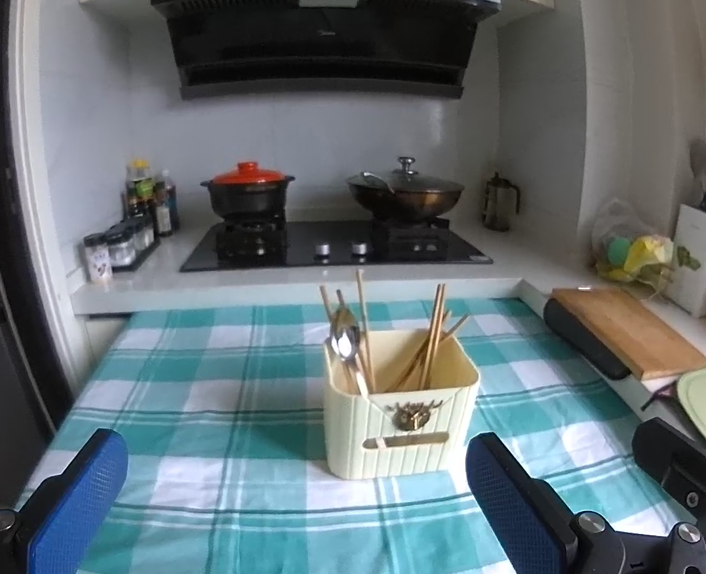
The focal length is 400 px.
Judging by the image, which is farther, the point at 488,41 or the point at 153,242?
the point at 488,41

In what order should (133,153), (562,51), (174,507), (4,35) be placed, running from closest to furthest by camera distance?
(174,507) < (4,35) < (562,51) < (133,153)

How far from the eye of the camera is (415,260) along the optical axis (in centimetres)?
97.4

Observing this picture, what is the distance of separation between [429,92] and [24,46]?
1120 millimetres

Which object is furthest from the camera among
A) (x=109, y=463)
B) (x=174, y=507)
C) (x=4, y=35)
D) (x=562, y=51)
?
(x=562, y=51)

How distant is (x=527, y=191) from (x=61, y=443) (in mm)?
1351

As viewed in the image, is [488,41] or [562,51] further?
[488,41]

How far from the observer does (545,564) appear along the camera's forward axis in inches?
2.55

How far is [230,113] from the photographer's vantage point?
119.2 centimetres

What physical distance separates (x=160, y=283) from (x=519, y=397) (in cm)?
73.9

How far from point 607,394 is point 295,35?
113.3cm

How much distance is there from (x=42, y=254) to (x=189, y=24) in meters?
0.734

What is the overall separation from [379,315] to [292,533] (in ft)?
1.640

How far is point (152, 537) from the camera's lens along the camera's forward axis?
12.57 inches

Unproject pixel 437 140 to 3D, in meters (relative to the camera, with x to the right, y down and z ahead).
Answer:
(0.302, -0.505, 1.323)

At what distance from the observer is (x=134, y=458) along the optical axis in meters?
0.419

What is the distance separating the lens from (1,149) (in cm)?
53.8

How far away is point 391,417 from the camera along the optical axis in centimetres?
39.4

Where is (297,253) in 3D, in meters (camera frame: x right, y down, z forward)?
(-0.136, -0.084, 0.999)

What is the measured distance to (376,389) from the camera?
51.0cm

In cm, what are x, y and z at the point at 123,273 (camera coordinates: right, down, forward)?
(-55.2, -4.2, 87.0)

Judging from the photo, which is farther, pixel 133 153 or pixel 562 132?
pixel 133 153

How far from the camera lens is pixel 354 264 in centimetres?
92.9
